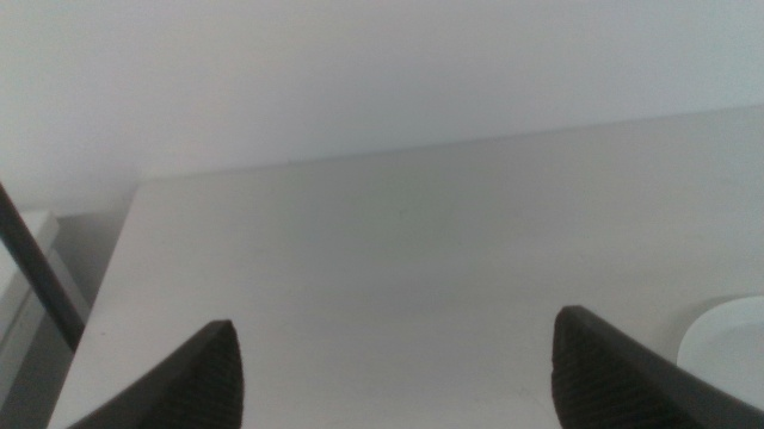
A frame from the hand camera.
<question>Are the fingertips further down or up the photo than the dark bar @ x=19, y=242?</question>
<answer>Down.</answer>
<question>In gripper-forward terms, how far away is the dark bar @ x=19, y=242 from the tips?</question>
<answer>Around 26.5 cm.</answer>
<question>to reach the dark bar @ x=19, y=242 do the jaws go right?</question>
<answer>No.</answer>
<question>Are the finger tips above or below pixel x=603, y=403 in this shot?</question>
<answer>Above.</answer>
